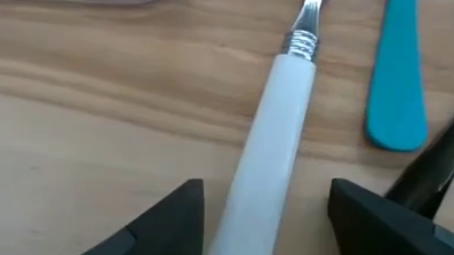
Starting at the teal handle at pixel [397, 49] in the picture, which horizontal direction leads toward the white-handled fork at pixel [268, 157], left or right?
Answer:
left
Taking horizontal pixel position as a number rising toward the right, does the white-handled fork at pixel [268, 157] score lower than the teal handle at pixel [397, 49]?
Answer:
yes
